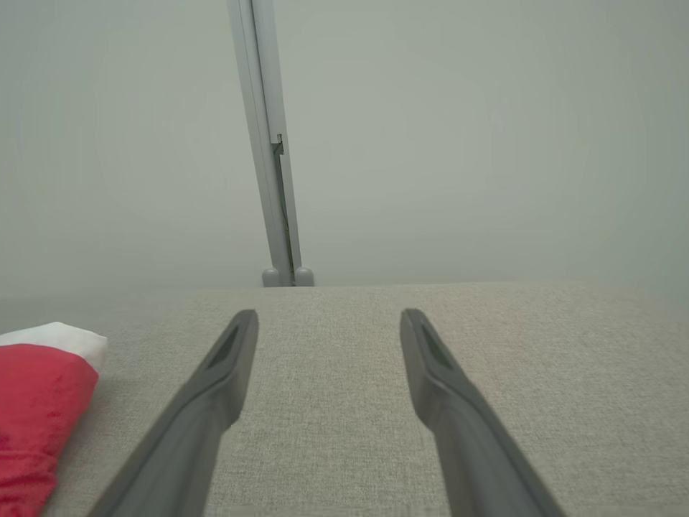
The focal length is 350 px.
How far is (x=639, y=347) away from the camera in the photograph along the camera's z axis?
0.985ft

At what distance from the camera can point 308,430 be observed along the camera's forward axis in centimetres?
22.2

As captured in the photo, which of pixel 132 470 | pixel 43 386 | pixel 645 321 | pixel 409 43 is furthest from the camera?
pixel 409 43

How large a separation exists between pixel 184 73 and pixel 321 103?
0.24m

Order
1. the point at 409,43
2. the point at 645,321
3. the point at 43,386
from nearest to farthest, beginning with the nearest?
the point at 43,386 → the point at 645,321 → the point at 409,43

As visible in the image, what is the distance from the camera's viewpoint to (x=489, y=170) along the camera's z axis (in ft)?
2.14

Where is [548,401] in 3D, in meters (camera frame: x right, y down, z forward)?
(0.141, 0.099, 0.245)

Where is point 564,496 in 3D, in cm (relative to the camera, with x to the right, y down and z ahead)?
(11.8, 12.7, 18.2)

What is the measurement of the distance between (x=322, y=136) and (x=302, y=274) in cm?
28.1

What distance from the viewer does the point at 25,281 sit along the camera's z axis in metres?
0.79

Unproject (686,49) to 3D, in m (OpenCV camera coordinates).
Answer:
(0.517, -0.316, 0.561)

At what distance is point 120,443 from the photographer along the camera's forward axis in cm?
21.4

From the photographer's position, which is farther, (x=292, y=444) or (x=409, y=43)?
(x=409, y=43)

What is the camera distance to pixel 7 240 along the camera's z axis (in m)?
0.74

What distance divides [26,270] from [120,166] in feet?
1.28

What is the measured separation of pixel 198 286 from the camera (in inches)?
30.89

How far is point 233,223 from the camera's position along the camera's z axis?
0.72 metres

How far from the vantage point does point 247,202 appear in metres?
0.70

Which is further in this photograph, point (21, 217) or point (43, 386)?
point (21, 217)

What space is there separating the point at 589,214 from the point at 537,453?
0.61 metres

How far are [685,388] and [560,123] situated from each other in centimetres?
48.9

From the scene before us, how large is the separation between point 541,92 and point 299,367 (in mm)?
588

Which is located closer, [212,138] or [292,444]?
[292,444]
